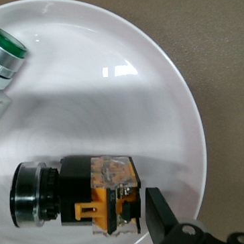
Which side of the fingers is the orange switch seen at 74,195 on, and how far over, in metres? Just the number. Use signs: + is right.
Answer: 0.005
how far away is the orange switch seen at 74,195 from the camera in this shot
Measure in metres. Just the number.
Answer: 0.132
